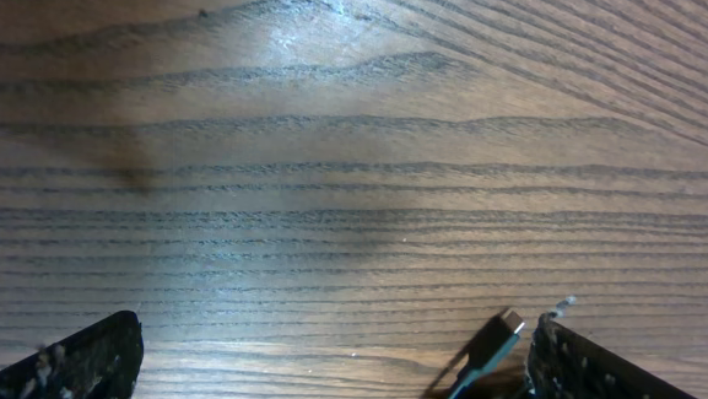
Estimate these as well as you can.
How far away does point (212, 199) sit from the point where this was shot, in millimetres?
121
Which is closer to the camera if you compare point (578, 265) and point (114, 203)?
point (114, 203)
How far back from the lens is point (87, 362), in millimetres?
74
